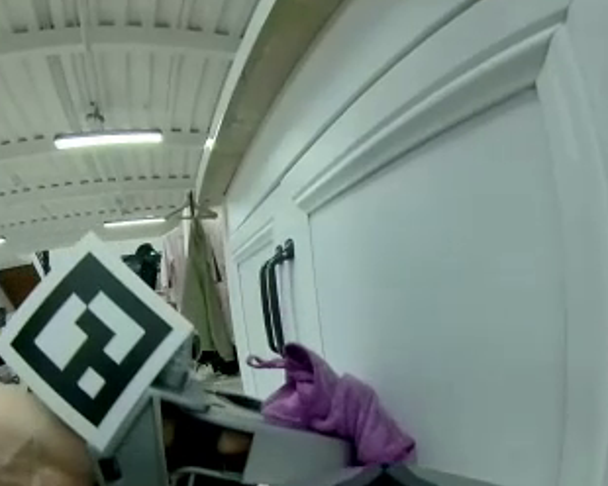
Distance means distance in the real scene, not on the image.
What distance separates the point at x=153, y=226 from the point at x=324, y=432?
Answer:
That's roughly 627.0 cm.
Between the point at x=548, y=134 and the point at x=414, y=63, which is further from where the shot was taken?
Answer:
The point at x=414, y=63 is more distant.
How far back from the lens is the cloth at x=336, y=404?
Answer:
Its depth is about 15.0 cm.
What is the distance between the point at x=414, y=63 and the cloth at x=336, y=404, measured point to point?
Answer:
18.5 cm or so.
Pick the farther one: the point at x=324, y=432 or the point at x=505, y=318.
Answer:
The point at x=324, y=432.
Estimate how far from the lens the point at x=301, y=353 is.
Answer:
The camera is 17.6 cm from the point at x=301, y=353.
